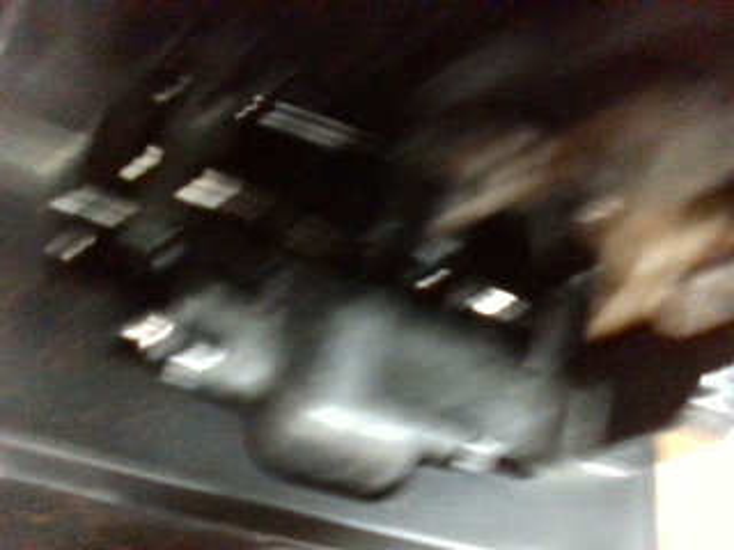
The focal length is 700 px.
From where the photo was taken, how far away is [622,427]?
0.10 m

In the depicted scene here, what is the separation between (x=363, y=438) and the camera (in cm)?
9.2

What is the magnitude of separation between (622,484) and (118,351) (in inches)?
3.14

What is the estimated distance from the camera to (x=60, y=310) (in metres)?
0.09

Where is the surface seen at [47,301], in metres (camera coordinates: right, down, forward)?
(-0.040, 0.003, 0.084)

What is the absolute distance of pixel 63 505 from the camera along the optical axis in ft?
0.28

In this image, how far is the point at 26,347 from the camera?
0.08 metres

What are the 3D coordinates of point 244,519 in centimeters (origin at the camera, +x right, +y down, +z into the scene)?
(-1.7, 3.1, 8.9)

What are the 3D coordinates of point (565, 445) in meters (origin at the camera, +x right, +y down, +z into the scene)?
(0.029, 0.026, 0.109)

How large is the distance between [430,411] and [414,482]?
0.041ft

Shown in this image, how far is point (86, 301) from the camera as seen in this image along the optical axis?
0.09 metres

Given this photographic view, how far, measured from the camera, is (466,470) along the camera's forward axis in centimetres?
10.2

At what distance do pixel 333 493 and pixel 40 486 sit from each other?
0.04 metres

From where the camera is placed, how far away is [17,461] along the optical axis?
0.262 feet

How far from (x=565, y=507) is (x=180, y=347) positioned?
0.06m

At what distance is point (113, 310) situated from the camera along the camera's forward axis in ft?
0.29

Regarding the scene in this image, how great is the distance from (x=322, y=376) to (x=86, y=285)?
3.1 centimetres
